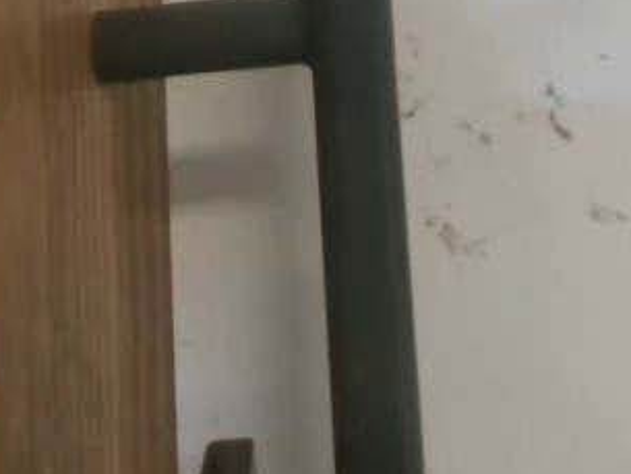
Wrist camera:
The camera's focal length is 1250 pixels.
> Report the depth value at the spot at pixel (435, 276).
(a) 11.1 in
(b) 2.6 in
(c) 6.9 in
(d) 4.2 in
(a)
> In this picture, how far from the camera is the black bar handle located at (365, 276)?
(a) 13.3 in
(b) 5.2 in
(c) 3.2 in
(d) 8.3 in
(d)
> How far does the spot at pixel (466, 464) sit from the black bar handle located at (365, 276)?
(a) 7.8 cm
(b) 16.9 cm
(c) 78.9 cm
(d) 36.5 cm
(a)
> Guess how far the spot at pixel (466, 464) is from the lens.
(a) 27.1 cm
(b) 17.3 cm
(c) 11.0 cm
(a)
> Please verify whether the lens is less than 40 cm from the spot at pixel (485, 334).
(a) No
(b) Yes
(b)
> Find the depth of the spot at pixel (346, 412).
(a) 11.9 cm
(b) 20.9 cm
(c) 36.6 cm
(b)
